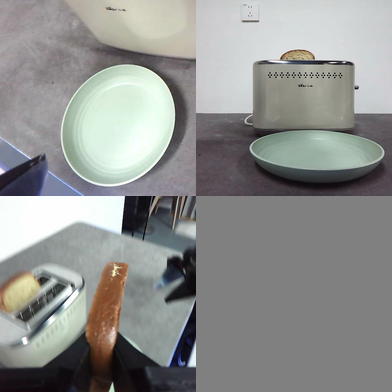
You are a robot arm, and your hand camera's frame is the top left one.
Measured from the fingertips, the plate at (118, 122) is 0.24 m away.
